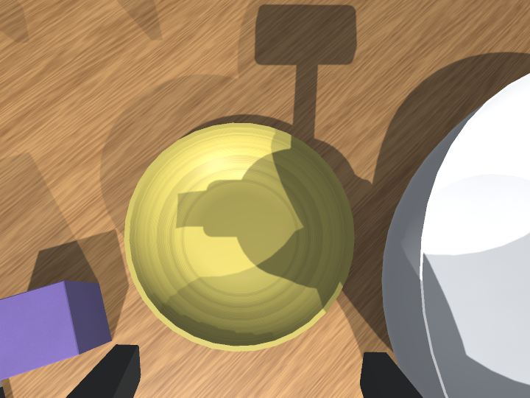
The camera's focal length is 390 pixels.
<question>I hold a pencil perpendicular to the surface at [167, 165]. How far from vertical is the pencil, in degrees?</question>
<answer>60</answer>
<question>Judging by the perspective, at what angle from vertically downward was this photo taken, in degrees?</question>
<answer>14</answer>
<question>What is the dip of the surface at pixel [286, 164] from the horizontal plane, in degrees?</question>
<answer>45</answer>
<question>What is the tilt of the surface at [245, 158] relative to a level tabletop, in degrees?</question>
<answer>41</answer>
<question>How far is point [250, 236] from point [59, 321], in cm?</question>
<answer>12.3</answer>
